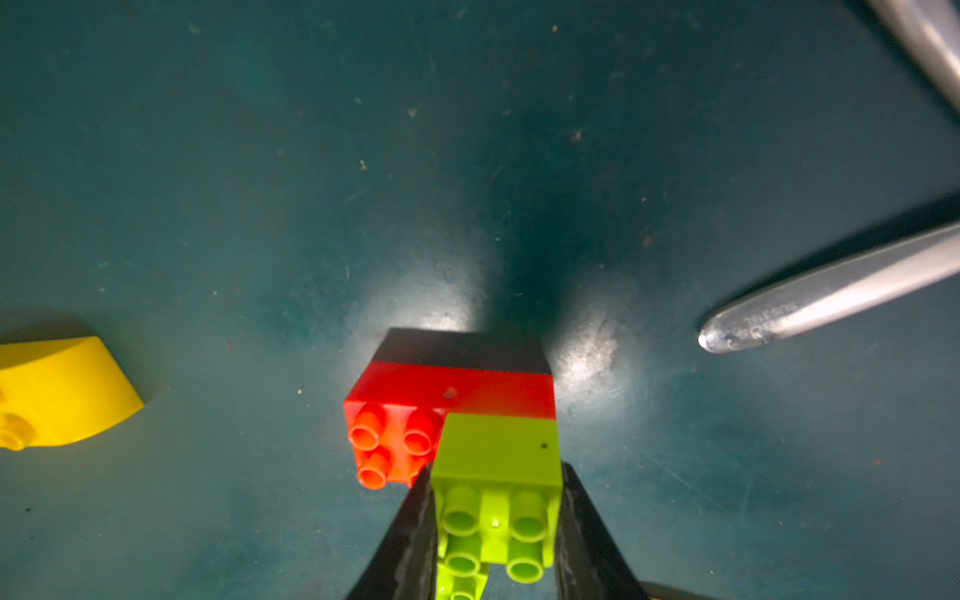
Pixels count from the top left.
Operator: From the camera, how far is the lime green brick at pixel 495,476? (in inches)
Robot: 3.1 inches.
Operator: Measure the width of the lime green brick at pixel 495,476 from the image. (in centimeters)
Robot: 3.0 centimeters.
